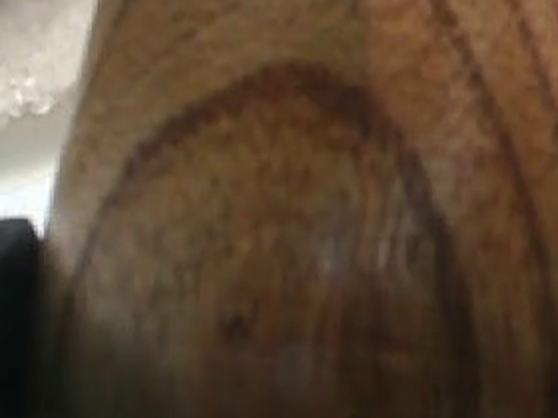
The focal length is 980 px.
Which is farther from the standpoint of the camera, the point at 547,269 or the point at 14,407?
the point at 14,407

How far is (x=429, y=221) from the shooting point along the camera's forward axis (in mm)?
82

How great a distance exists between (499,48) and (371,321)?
0.03 m

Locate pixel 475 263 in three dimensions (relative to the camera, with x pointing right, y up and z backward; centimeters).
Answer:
(1.6, -0.5, -8.2)

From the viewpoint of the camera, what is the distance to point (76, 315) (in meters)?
0.09

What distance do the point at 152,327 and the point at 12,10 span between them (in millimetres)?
115

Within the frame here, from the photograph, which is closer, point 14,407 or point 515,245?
point 515,245

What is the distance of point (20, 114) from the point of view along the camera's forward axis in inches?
7.69

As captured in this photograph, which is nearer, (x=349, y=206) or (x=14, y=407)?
(x=349, y=206)

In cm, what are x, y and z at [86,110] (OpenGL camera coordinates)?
(-1.9, 1.0, -9.9)

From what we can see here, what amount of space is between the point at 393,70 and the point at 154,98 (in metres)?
0.02

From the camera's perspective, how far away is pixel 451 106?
8.4 cm

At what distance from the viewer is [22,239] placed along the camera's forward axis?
0.359 ft

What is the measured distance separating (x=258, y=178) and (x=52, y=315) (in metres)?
0.03

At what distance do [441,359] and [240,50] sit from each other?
3.2cm

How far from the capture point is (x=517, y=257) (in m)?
0.08

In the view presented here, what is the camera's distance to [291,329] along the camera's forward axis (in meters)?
0.08

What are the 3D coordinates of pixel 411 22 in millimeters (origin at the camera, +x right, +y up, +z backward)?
(12, 16, -85)

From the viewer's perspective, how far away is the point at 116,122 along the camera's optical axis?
94mm

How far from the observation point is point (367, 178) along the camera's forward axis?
0.08m
